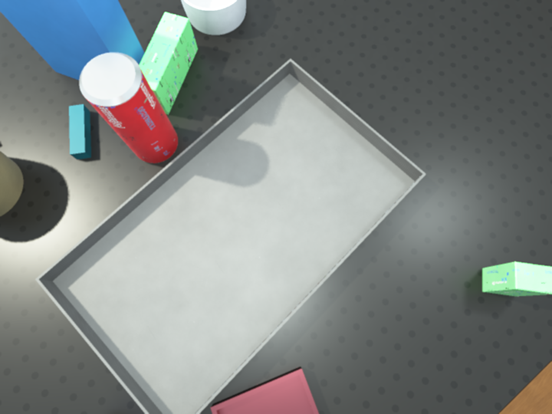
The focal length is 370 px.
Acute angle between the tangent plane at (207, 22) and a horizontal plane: 87 deg
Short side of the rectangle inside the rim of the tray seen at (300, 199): 20.3 centimetres
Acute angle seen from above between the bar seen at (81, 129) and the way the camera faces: 10 deg
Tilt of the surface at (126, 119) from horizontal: 90 deg
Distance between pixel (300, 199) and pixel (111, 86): 22.0 centimetres
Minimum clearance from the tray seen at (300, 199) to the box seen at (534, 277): 11.4 centimetres
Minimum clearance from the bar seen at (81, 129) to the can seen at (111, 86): 5.1 centimetres
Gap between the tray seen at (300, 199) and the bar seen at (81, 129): 8.4 centimetres
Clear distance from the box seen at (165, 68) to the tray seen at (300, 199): 6.2 centimetres
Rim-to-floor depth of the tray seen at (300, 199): 2.5 centimetres
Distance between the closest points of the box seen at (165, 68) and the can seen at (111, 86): 1.4 centimetres
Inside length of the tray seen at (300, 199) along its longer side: 36.3 centimetres
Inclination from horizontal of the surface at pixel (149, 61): 0 deg
